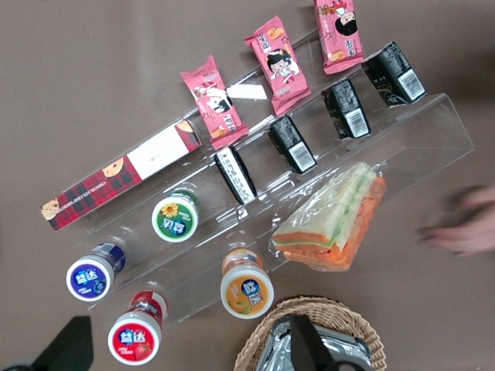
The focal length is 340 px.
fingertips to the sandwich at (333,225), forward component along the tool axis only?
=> 17.3 centimetres.
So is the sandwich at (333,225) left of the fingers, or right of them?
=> Right.
